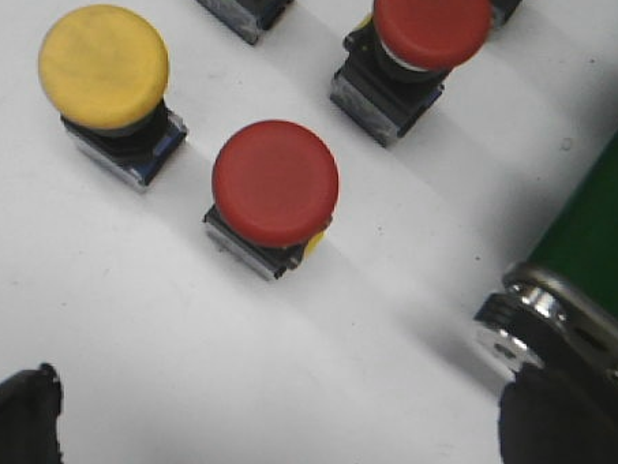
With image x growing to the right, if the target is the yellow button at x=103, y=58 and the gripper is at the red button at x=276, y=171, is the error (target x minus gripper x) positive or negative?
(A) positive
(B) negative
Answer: B
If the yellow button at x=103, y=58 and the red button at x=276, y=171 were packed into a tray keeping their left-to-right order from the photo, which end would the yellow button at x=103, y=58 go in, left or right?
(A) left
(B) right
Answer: A
